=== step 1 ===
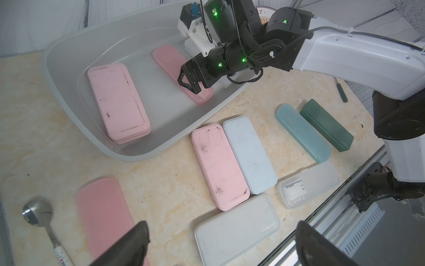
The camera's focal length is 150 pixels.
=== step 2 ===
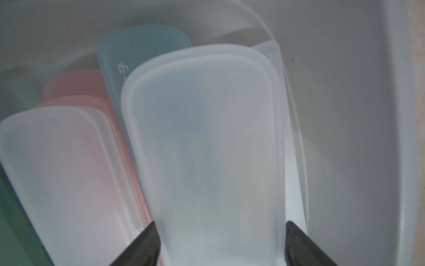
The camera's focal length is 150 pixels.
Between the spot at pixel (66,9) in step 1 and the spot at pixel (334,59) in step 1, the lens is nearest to the spot at pixel (334,59) in step 1.
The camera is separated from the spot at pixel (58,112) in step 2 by 113 mm.
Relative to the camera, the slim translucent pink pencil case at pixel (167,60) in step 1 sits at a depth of 455 mm.
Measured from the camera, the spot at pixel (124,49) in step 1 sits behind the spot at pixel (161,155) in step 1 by 62 mm.
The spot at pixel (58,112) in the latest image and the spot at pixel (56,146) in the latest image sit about 26 mm from each other.
